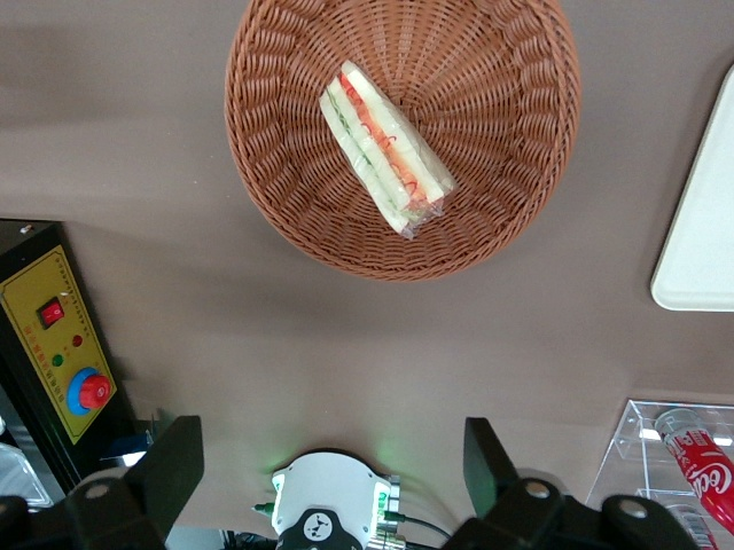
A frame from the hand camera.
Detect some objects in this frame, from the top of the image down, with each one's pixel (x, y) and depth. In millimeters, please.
1. brown wicker basket: [492, 86], 386 mm
2. wrapped sandwich: [406, 181], 332 mm
3. white tray: [695, 268], 469 mm
4. black and yellow machine: [62, 405], 517 mm
5. clear plastic bin: [635, 461], 627 mm
6. red cola bottle: [703, 463], 498 mm

